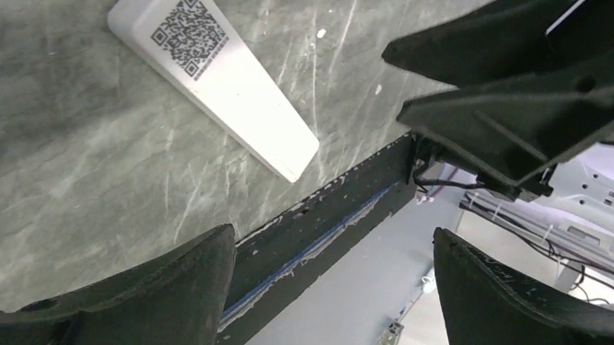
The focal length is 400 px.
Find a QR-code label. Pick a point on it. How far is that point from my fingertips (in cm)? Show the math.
Where the fingertips would meet: pixel (332, 235), depth ≈ 14.9 cm
QR-code label: pixel (191, 36), depth ≈ 16.3 cm
Forward = object depth - fingertip depth = 16.3 - 14.9 = 1.4 cm
Right of the fingertips ≈ -5.9 cm
Down from the fingertips ≈ -8.0 cm
Total distance = sqrt(forward^2 + right^2 + down^2) = sqrt(1.4^2 + (-5.9)^2 + (-8.0)^2) = 10.0 cm
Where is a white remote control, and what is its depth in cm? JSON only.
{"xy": [167, 19], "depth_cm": 15.2}
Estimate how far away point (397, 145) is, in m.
0.44
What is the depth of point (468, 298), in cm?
10.6
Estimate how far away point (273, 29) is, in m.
0.23
